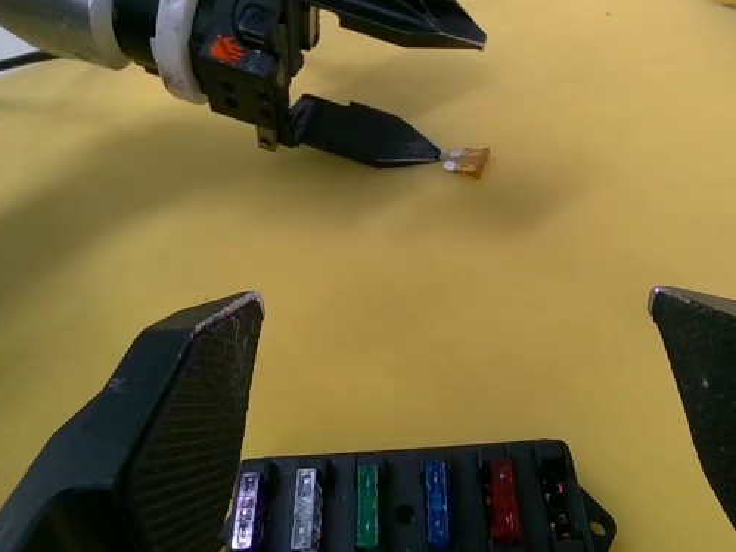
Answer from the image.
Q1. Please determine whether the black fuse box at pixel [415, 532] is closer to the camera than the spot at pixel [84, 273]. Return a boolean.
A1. True

